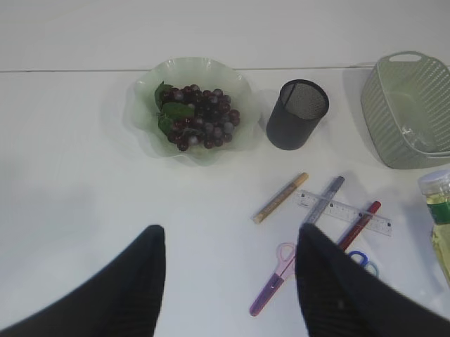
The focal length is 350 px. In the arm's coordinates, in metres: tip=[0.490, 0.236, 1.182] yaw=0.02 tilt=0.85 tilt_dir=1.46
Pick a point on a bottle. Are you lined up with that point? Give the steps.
Bottle: at (439, 193)
Going straight down, the gripper lands at: (184, 311)
Gap right in the picture ≈ 0.311 m
Gap up in the picture ≈ 0.135 m
Picture right, in the arm's axes = (cos(yaw), sin(yaw)) = (cos(0.02), sin(0.02)) = (1.000, 0.020)
Picture up, in the arm's axes = (-sin(yaw), cos(yaw)) = (-0.020, 1.000)
Move = gap right * picture right + gap up * picture up = 0.311 * (1.000, 0.020) + 0.135 * (-0.020, 1.000) = (0.308, 0.141) m
New position = tip + move = (0.490, 0.236) + (0.308, 0.141) = (0.798, 0.377) m
Length of the move = sqrt(0.308^2 + 0.141^2) = 0.339 m
Lined up (within 0.02 m)? 0.339 >= 0.02, so no
